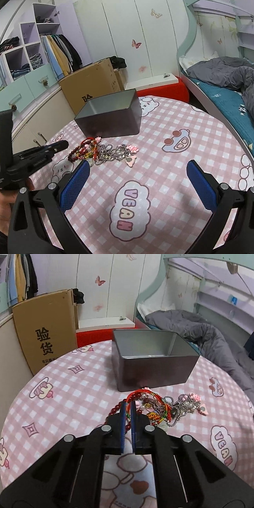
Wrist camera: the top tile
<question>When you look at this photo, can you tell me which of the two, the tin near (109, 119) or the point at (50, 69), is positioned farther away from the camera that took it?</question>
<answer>point at (50, 69)</answer>
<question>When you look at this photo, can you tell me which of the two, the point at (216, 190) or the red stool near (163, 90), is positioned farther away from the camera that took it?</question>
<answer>red stool near (163, 90)</answer>
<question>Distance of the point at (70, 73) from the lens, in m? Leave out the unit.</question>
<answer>1.137</answer>
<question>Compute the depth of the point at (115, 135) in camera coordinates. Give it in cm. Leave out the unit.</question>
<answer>27.7</answer>
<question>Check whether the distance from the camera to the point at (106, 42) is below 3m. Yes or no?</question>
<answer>Yes.</answer>
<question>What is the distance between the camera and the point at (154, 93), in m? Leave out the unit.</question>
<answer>1.310</answer>
